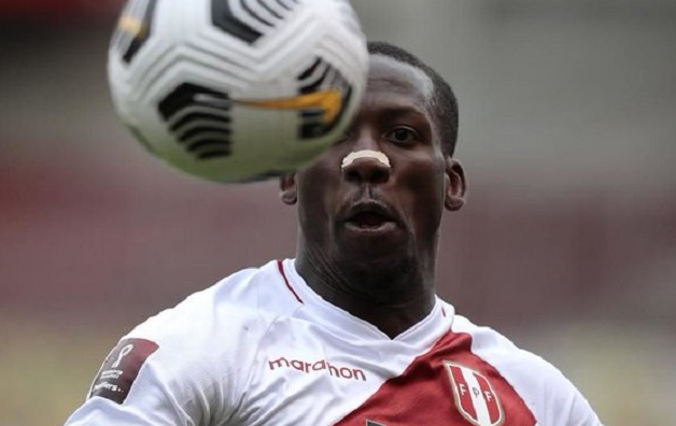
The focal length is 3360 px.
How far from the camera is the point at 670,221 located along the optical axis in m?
29.5

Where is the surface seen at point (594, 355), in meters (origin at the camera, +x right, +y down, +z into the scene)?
(2.00, 1.11, 26.14)

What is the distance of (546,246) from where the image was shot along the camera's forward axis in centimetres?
2885

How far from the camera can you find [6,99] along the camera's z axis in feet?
111

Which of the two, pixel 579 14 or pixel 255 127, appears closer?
pixel 255 127

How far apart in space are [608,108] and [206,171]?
2579 cm

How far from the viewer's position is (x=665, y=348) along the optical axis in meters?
26.8

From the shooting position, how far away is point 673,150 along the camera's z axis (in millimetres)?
32137

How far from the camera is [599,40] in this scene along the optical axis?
33878 mm

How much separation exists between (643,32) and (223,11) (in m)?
27.1

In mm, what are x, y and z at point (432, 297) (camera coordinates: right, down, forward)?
(283, 254, 10081)

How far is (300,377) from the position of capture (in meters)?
9.06

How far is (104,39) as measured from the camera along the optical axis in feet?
116

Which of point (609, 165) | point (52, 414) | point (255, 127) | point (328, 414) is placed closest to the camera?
point (255, 127)

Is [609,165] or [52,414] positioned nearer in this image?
[52,414]

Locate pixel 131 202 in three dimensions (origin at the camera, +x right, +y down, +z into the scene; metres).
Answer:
(-1.73, -0.09, 28.21)

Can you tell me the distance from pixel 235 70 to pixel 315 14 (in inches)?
12.3

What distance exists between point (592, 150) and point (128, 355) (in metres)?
23.9

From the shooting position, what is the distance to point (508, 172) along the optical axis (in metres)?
30.8

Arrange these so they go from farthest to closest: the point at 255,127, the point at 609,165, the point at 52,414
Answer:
the point at 609,165 → the point at 52,414 → the point at 255,127

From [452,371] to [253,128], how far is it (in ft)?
8.36

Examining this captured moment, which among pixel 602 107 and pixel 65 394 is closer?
pixel 65 394

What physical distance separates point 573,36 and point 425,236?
24.4 metres
